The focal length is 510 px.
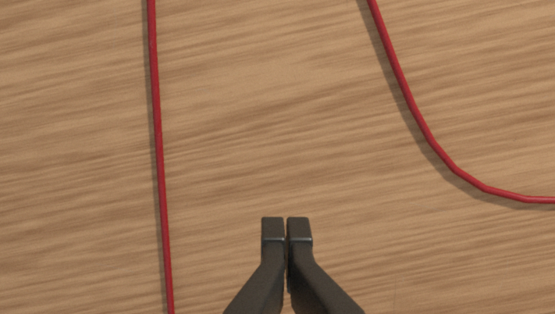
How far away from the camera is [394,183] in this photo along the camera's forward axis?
9.57 inches

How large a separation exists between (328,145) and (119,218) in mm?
106

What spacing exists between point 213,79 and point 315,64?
0.046 metres

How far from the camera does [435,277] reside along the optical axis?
260 mm

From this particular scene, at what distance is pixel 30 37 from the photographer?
0.710 ft

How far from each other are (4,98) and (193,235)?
0.106m

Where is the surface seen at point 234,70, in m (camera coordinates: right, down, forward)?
(-0.019, -0.038, 0.224)

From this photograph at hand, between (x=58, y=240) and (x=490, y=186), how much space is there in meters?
0.210

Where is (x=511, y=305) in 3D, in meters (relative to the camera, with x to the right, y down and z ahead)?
(0.121, 0.077, 0.267)

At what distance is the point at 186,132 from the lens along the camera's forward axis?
23.2 centimetres

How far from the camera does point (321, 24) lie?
218 mm

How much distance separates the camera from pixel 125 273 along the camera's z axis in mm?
254

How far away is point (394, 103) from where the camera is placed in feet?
0.756

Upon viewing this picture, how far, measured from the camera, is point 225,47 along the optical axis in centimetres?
22.0

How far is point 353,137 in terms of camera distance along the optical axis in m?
0.235

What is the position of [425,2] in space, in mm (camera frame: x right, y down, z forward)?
(63, -66, 217)
